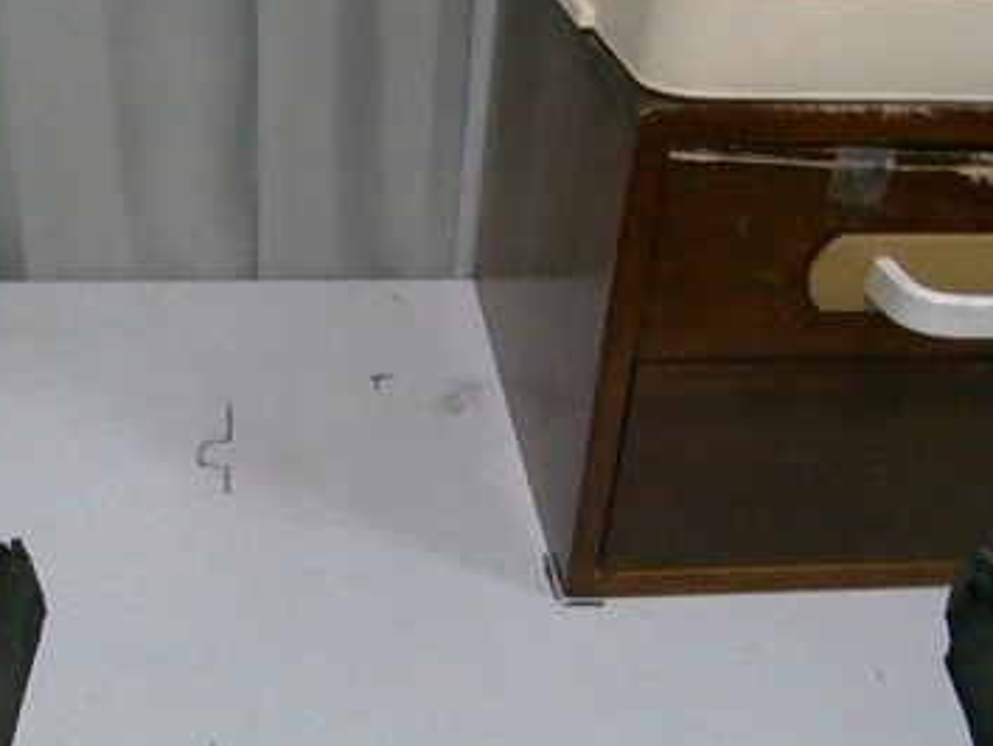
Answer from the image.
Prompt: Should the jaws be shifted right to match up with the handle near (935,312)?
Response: yes

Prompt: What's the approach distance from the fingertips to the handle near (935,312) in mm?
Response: 239 millimeters

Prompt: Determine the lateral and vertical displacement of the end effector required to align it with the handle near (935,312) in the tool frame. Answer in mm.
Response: right by 177 millimeters; down by 110 millimeters

